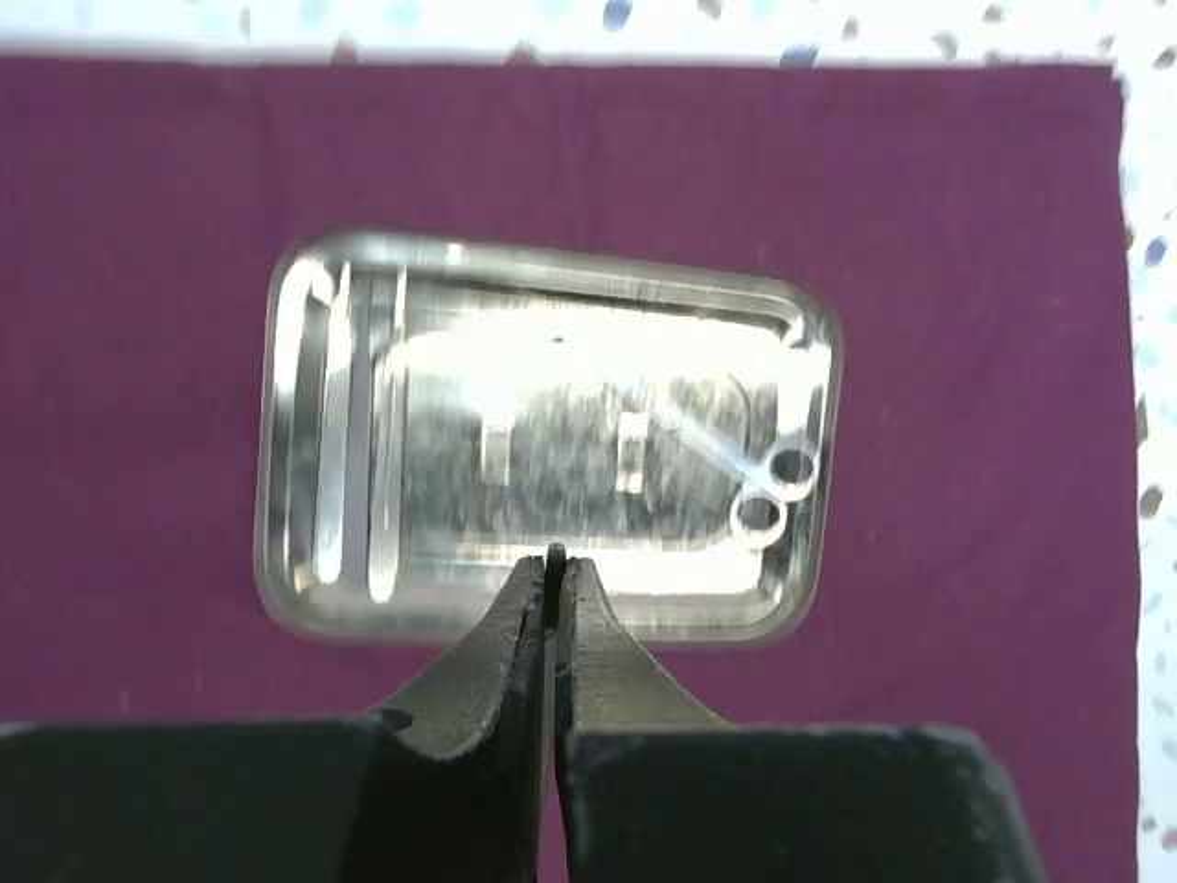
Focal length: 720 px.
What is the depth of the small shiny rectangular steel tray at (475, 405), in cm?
31.9
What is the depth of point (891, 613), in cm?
35.7
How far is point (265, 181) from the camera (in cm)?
27.9
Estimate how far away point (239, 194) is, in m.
0.277
